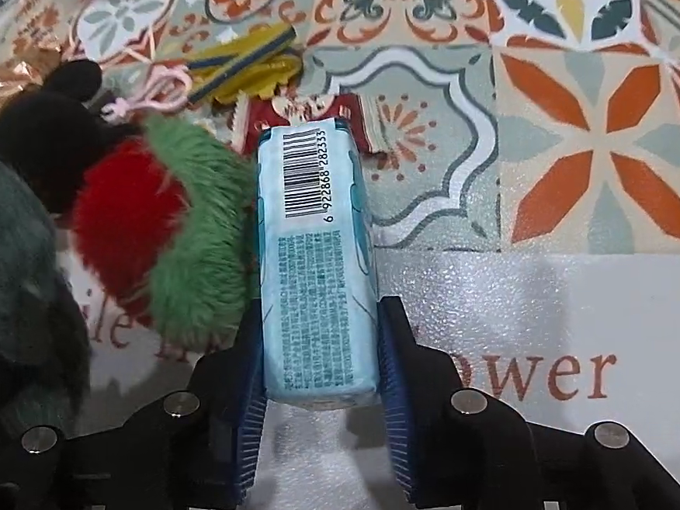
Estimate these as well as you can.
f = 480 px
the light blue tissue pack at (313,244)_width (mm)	27
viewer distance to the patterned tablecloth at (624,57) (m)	0.193
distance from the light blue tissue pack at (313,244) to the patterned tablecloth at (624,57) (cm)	18.7
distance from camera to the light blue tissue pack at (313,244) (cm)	11.1
